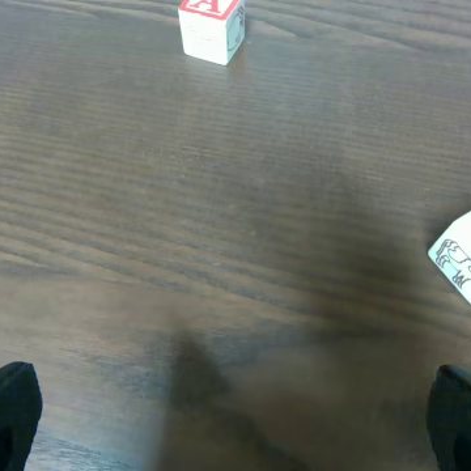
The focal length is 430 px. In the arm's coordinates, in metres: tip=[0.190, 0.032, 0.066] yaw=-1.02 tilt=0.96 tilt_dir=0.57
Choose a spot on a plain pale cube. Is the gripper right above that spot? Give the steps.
Plain pale cube: at (213, 21)
Spot straight below the gripper: (230, 422)
Offset right in the picture ≈ -0.009 m
Offset up in the picture ≈ 0.203 m
Picture right, in the arm's axes = (cos(yaw), sin(yaw)) = (cos(-1.02), sin(-1.02)) = (0.523, -0.852)
Picture up, in the arm's axes = (-sin(yaw), cos(yaw)) = (0.852, 0.523)
Move = offset right · picture right + offset up · picture up = -0.009 · (0.523, -0.852) + 0.203 · (0.852, 0.523) = (0.168, 0.114) m
New position = tip + move = (0.190, 0.032) + (0.168, 0.114) = (0.358, 0.146) m
Distance to move = √(0.168² + 0.114²) = 0.203 m
Lined up (within 0.02 m)? 0.203 ≥ 0.02, so no
